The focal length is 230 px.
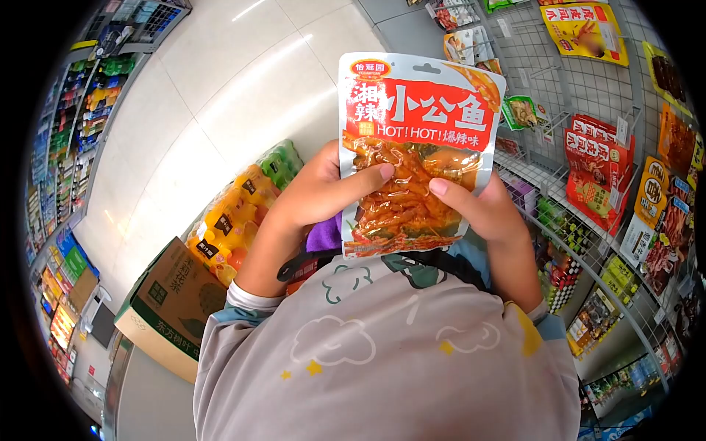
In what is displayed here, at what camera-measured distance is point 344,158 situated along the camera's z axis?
0.674 feet

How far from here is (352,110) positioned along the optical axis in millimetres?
184

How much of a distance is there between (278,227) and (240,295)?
143mm

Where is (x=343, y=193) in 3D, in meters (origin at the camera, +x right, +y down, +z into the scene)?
(-0.023, -0.024, 0.189)

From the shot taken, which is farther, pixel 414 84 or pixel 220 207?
pixel 220 207

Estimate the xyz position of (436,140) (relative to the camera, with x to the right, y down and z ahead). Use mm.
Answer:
(61, -74, 192)

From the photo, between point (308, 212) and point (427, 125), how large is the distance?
135 mm

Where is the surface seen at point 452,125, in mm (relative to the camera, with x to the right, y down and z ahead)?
(76, -88, 184)

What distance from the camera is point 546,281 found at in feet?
3.499

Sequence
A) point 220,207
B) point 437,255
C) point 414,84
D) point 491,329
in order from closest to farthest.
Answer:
1. point 414,84
2. point 491,329
3. point 437,255
4. point 220,207

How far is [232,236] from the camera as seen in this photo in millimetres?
498

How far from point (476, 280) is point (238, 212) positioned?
22.77 inches

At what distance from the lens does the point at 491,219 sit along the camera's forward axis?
0.199 meters

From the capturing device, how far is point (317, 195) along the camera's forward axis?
0.197 metres

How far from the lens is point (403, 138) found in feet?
0.628

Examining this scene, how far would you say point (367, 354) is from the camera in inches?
7.43

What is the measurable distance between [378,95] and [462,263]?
0.763ft

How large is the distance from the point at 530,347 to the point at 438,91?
0.291 meters

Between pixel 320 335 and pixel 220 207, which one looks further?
pixel 220 207

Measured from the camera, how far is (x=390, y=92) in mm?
166

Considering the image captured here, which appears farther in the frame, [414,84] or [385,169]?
[385,169]

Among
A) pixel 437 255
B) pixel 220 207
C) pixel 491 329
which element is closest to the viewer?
pixel 491 329

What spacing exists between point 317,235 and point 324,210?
0.190ft
